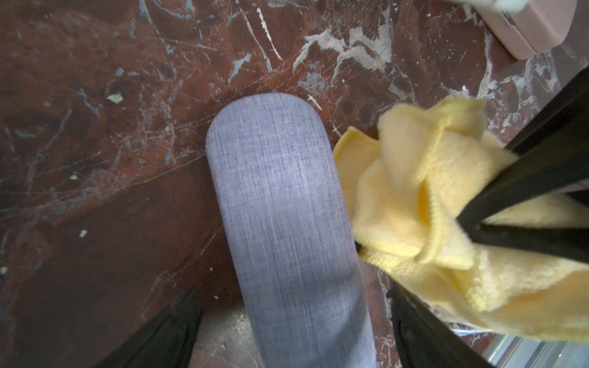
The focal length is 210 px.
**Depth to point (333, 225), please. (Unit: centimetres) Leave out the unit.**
9.7

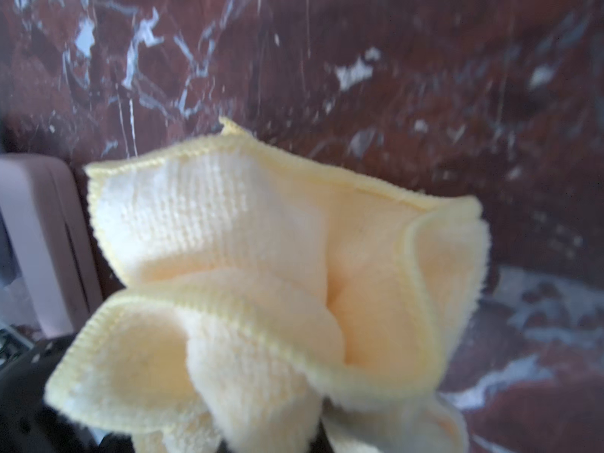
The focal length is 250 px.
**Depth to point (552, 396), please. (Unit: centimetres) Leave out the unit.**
10.4

